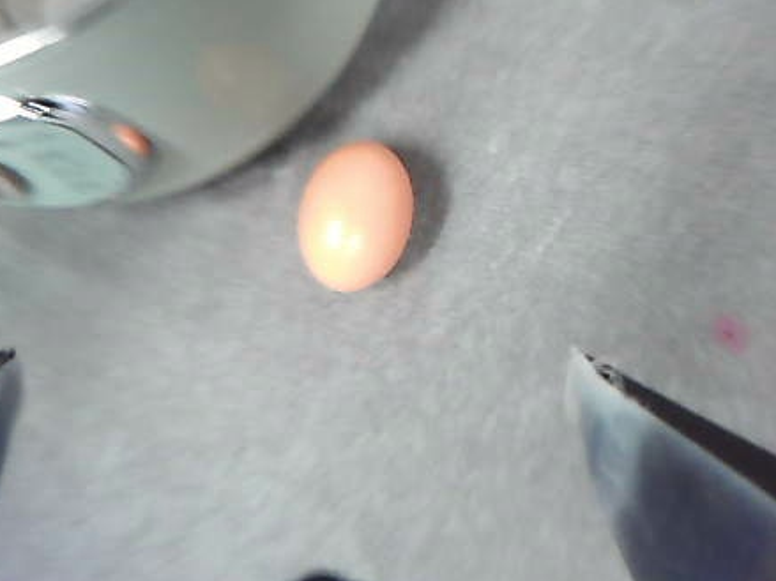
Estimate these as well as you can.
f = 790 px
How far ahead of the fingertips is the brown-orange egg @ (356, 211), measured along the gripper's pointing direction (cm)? Approx. 15.8 cm.
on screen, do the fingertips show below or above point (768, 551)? The fingertips appear above point (768, 551) in the shot.
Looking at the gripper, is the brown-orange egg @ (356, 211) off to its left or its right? The answer is right.
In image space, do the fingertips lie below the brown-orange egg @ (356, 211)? Yes.
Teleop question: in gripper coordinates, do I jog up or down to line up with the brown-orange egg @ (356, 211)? You'd move down.
